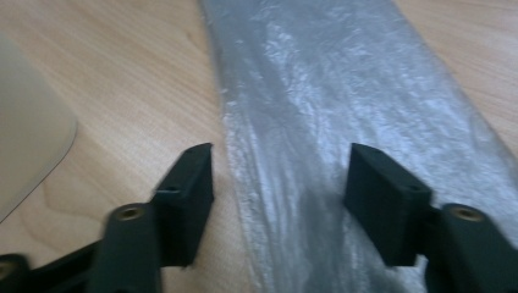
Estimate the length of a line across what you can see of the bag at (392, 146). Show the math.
Actual span: about 12.5 cm
Edge pixels: (227, 146), (505, 146)
Span in pixels = 505 - 227 = 278 px
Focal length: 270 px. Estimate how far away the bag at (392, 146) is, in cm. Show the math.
Distance from the camera = focal length * actual span / span in pixels = 270 * 12.5 / 278 = 12.1 cm
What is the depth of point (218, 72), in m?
0.140
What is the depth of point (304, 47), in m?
0.145
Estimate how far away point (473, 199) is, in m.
0.107
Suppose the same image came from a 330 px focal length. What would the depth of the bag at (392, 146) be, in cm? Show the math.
Distance from the camera = focal length * actual span / span in pixels = 330 * 12.5 / 278 = 14.8 cm
